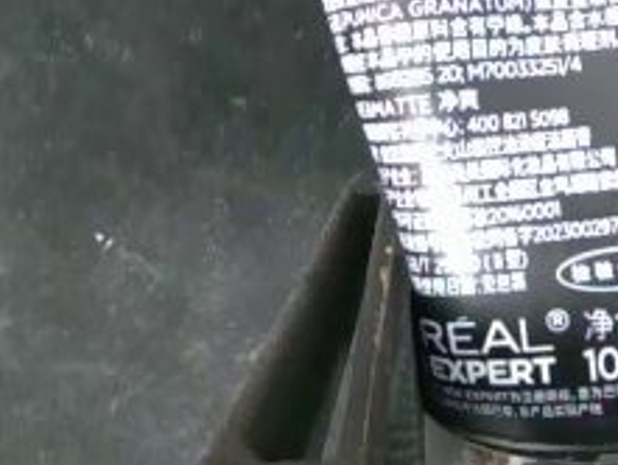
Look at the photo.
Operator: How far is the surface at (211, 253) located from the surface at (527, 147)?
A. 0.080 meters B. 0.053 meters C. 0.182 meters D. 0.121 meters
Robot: B
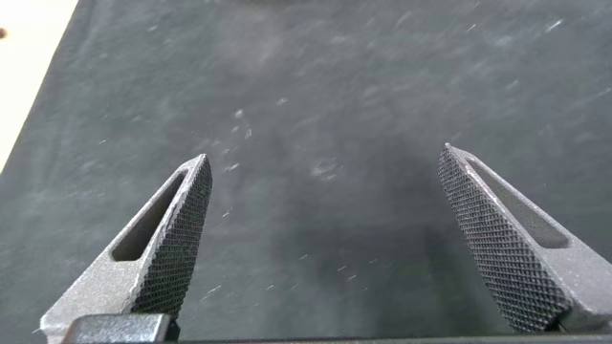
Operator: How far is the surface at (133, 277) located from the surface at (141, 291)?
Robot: 0.004 meters
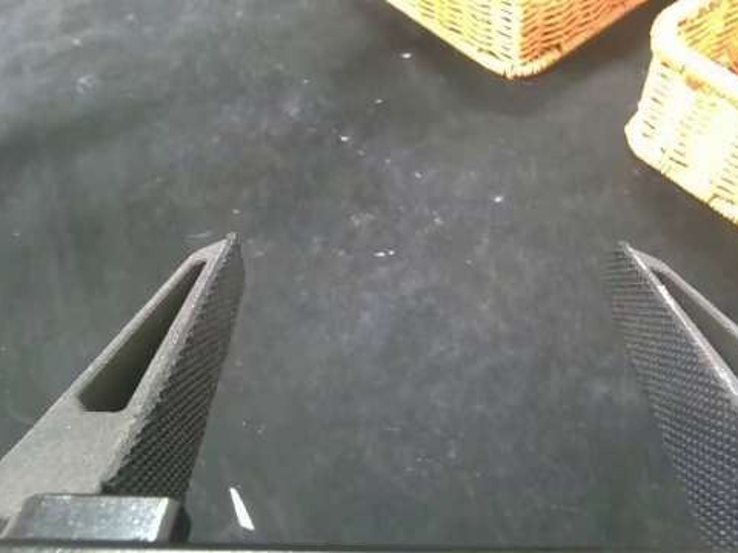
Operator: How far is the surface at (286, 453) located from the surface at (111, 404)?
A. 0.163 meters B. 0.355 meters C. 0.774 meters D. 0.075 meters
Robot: A
